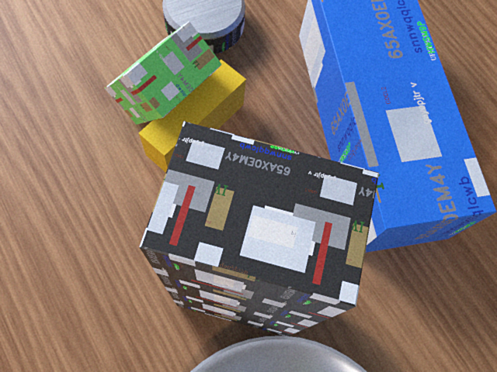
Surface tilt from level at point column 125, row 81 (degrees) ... 90°
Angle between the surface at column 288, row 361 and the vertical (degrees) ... 66°
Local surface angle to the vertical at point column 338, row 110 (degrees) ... 0°
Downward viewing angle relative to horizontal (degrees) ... 69°
